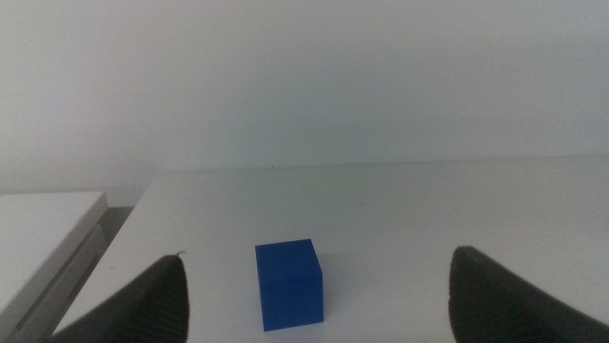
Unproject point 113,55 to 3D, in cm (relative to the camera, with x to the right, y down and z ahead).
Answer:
(-24.5, -14.9, 55.8)

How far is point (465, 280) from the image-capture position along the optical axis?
108 millimetres

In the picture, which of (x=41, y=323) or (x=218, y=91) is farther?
(x=218, y=91)

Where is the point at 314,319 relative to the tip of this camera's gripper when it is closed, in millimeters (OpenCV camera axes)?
(5, 90, 234)

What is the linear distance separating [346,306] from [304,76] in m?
0.319

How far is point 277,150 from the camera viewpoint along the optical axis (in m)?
0.625

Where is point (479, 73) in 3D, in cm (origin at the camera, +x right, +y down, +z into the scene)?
(23.7, -13.2, 58.5)

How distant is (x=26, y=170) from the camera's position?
0.628 metres

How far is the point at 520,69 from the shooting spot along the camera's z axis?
583mm

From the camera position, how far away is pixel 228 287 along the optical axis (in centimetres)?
40.1

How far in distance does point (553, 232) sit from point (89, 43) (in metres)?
0.592

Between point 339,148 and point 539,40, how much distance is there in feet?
0.973

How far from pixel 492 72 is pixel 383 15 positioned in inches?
6.75

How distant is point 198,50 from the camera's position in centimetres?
55.8

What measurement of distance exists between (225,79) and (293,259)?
1.033 feet

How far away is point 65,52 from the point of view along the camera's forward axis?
55.4 centimetres

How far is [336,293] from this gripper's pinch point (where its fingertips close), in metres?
0.283

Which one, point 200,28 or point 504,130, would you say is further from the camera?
point 504,130

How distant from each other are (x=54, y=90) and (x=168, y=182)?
0.190m

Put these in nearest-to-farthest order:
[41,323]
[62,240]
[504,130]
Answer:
[41,323] → [62,240] → [504,130]

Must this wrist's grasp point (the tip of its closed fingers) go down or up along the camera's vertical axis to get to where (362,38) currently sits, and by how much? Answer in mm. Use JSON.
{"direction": "up", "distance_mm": 203}

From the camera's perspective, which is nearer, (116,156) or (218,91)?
(218,91)

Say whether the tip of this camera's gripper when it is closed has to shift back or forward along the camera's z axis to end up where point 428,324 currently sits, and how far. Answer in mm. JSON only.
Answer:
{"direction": "forward", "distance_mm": 234}

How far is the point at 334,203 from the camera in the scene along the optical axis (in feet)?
1.767

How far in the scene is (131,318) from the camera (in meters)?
0.086

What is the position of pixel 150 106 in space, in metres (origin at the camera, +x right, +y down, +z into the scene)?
(-0.209, -0.089, 0.590)

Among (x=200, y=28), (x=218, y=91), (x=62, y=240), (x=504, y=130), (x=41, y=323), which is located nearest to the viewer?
(x=41, y=323)
